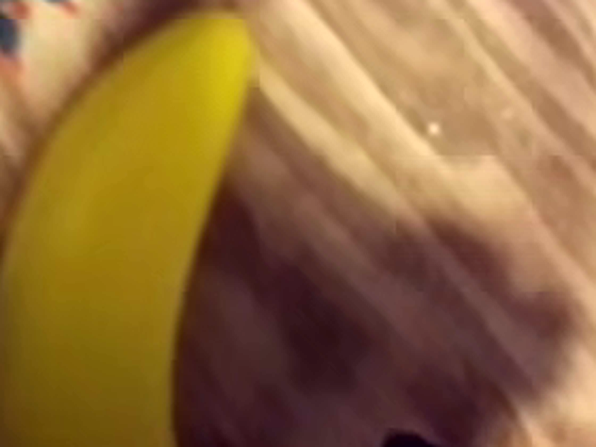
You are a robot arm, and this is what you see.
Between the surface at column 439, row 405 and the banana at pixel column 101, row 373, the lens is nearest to the banana at pixel column 101, row 373.
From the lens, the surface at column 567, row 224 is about 6.1 inches away.
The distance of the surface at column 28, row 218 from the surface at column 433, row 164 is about 2.8 inches.
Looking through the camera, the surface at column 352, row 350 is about 6.0 inches away.
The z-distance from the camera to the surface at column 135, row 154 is 4.6 inches.
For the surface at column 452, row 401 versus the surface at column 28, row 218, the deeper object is the surface at column 452, row 401.
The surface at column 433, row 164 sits 5.8 inches from the camera.
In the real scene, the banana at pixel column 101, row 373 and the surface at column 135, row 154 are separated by 1.3 inches, point to point.
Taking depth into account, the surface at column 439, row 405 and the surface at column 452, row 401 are 0.1 inches apart.
